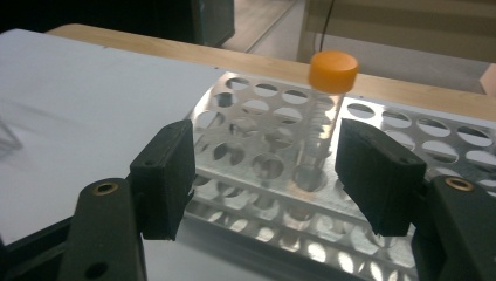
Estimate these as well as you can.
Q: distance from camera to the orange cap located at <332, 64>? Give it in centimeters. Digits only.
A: 10.9
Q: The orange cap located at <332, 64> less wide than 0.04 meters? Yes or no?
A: Yes.
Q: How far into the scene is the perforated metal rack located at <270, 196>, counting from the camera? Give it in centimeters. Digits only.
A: 12.0
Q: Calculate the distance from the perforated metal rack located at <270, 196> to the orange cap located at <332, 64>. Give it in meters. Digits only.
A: 0.065
